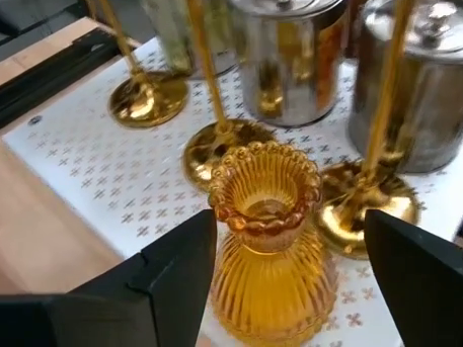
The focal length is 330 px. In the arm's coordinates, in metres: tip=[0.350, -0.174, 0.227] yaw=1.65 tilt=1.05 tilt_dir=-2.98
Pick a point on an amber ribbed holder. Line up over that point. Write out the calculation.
Amber ribbed holder: pixel (274, 281)
Where the gripper would land: (305, 269)
Offset right in the image ~ -0.013 m
Offset up in the image ~ -0.005 m
Image right, in the arm's axes = (cos(yaw), sin(yaw)) = (cos(1.65), sin(1.65)) = (-0.079, 0.997)
Image up, in the arm's axes = (-sin(yaw), cos(yaw)) = (-0.997, -0.079)
Move = offset right * image right + offset up * image up = -0.013 * (-0.079, 0.997) + (-0.005) * (-0.997, -0.079) = (0.006, -0.013) m
Goal = tip + move = (0.350, -0.174) + (0.006, -0.013) = (0.356, -0.187) m
Length of the move = sqrt(0.006**2 + (-0.013)**2) = 0.014 m
Already lined up (within 0.02 m)? 0.014 < 0.02, so yes
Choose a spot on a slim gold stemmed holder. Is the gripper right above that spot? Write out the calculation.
Slim gold stemmed holder: pixel (364, 186)
Where the gripper would land: (305, 269)
Offset right in the image ~ 0.034 m
Offset up in the image ~ 0.051 m
Image right, in the arm's axes = (cos(yaw), sin(yaw)) = (cos(1.65), sin(1.65)) = (-0.079, 0.997)
Image up, in the arm's axes = (-sin(yaw), cos(yaw)) = (-0.997, -0.079)
Move = offset right * image right + offset up * image up = 0.034 * (-0.079, 0.997) + 0.051 * (-0.997, -0.079) = (-0.054, 0.030) m
Goal = tip + move = (0.350, -0.174) + (-0.054, 0.030) = (0.296, -0.144) m
Length of the move = sqrt((-0.054)**2 + 0.030**2) = 0.062 m
Lined up (within 0.02 m)? 0.062 >= 0.02, so no
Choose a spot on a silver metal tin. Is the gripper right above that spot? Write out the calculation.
Silver metal tin: pixel (290, 22)
Where the gripper would land: (305, 269)
Offset right in the image ~ 0.002 m
Offset up in the image ~ 0.122 m
Image right, in the arm's axes = (cos(yaw), sin(yaw)) = (cos(1.65), sin(1.65)) = (-0.079, 0.997)
Image up, in the arm's axes = (-sin(yaw), cos(yaw)) = (-0.997, -0.079)
Move = offset right * image right + offset up * image up = 0.002 * (-0.079, 0.997) + 0.122 * (-0.997, -0.079) = (-0.122, -0.008) m
Goal = tip + move = (0.350, -0.174) + (-0.122, -0.008) = (0.228, -0.182) m
Length of the move = sqrt((-0.122)**2 + (-0.008)**2) = 0.122 m
Lined up (within 0.02 m)? 0.122 >= 0.02, so no
